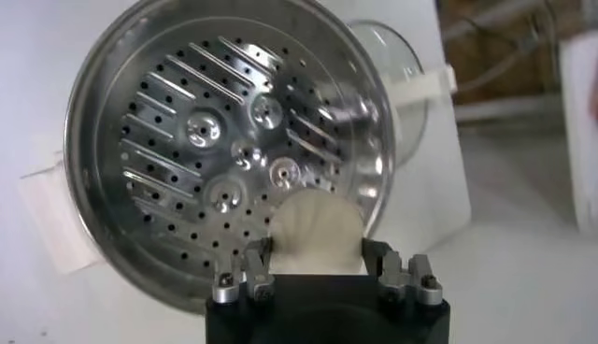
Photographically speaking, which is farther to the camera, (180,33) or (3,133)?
(3,133)

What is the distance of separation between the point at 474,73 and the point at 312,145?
6.173ft

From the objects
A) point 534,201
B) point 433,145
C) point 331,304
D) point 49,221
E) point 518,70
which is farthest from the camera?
point 518,70

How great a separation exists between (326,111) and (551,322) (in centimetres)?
47.4

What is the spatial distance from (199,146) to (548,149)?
1218mm

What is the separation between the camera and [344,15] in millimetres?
564

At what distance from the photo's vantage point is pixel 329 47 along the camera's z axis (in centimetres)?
32.8

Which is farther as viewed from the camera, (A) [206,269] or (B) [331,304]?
(A) [206,269]

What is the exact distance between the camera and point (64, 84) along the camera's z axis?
37.9 cm

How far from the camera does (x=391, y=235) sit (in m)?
0.650

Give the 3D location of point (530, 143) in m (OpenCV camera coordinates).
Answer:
(0.869, -0.114, 1.157)

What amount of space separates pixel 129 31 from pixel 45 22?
9.33 inches

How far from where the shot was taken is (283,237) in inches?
9.02

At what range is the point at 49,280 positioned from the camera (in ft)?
1.257

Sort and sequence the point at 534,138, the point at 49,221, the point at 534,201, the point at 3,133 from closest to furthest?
the point at 49,221 < the point at 3,133 < the point at 534,201 < the point at 534,138

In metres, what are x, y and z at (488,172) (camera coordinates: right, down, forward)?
(0.634, -0.003, 1.037)

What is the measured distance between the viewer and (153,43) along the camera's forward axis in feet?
0.935

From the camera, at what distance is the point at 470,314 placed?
52.4cm

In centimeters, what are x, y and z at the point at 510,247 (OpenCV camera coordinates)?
(45.9, 16.3, 66.8)

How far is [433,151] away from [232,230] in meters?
0.528

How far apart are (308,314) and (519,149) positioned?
130.3 centimetres

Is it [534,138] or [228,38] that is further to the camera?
[534,138]

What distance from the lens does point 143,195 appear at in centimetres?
30.1
